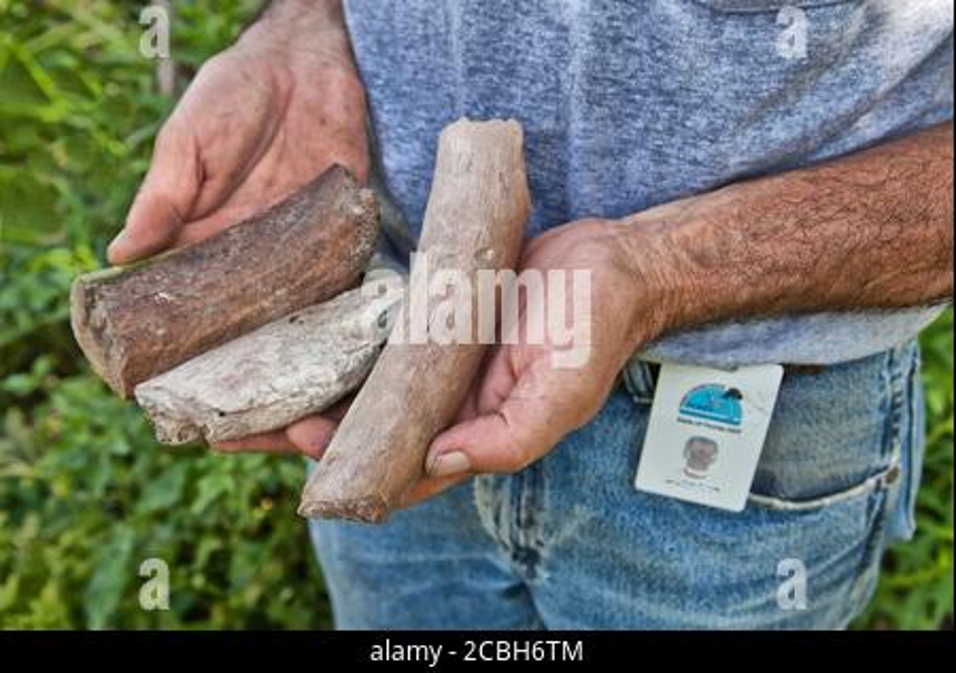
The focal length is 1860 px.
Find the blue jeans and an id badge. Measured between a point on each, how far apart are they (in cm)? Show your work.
Blue jeans: at (655, 540), depth ≈ 94.4 cm
Id badge: at (708, 434), depth ≈ 91.4 cm
Gap in the image plane ≈ 6.0 cm
Depth gap = 94.4 − 91.4 = 3.0 cm
Straight-line distance = √(gap in the image plane² + depth gap²) = √(6.0² + 3.0²) = 6.7 cm
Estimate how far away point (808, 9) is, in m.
0.83
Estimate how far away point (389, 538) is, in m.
1.02
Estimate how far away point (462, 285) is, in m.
0.84
